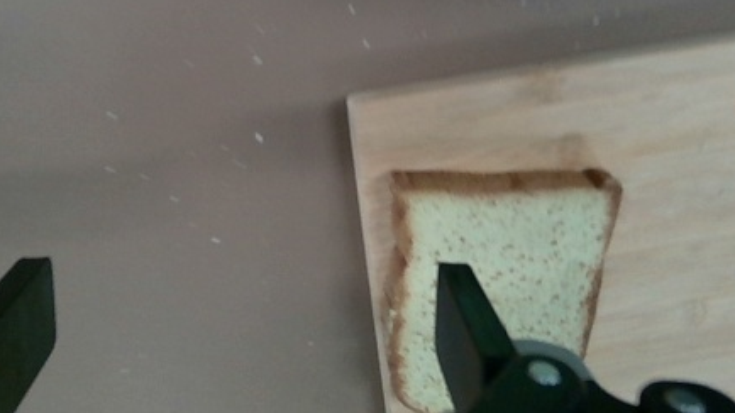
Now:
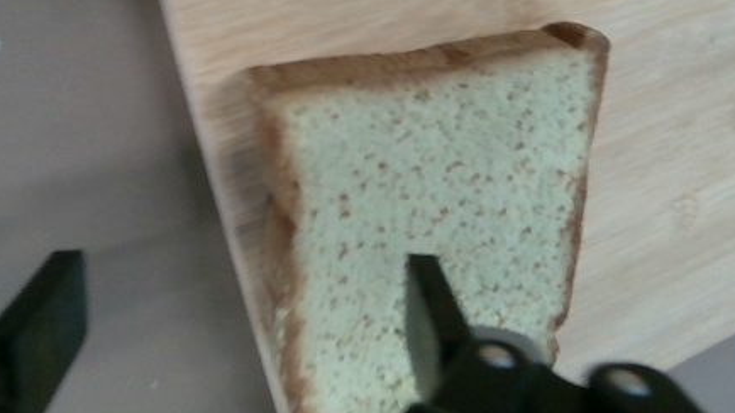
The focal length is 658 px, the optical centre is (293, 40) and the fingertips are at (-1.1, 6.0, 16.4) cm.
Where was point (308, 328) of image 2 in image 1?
[407, 325]
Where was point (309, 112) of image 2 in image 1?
[422, 202]
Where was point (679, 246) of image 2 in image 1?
[691, 337]
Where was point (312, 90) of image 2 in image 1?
[425, 190]
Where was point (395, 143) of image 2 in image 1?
[471, 227]
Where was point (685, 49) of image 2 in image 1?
[697, 197]
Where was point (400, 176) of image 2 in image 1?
[472, 247]
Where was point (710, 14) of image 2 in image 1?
[719, 175]
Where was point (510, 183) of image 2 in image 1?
[545, 265]
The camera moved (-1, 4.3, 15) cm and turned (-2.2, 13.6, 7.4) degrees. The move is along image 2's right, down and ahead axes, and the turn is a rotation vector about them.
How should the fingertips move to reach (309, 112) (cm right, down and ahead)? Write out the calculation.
In image 1: (422, 202)
Lens distortion: small
Without the rotation = (422, 202) rotated by (2.2, -13.6, -7.4) degrees = (282, 165)
Parallax in y = 165 - 112 = 53 px
Pixels from centre = 165 - 40 = 125 px
Depth = (focal length · move down - pixels from centre · move ahead) / parallax = (658 · 4.3 - 125 · 15) / 53 = (2829.4 - 1875) / 53 = 954.4 / 53 = 18.0 cm
Right of the camera = (x - centre x) · depth / focal length = (309 - 293) · 18.0 / 658 = 0.4 cm
Down from the camera = (y - centre y) · depth / focal length = (112 - 40) · 18.0 / 658 = 2.0 cm
Offset = (right, down, depth) - fingertips = (0.4, 2.0, 18.0) - (-1.1, 6.0, 16.4) = (1.5, -4.0, 1.6) cm
Would closing now pinch that exact spot? no
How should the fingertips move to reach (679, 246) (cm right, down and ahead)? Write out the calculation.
In image 1: (691, 337)
Lens distortion: small
Without the rotation = (691, 337) rotated by (2.2, -13.6, -7.4) degrees = (526, 240)
Parallax in x = 526 - 679 = -153 px
Pixels from centre = 526 - 293 = 233 px
Depth = (focal length · move right - pixels from centre · move ahead) / parallax = (658 · (-1) - 233 · 15) / (-153) = (-658 - 3495) / (-153) = -4153 / (-153) = 27.1 cm
Right of the camera ≈ 16.1 cm
Down from the camera ≈ 8.6 cm
Offset = (right, down, depth) - fingertips = (16.1, 8.6, 27.1) - (-1.1, 6.0, 16.4) = (17.2, 2.6, 10.7) cm
Would closing now pinch that exact spot? no
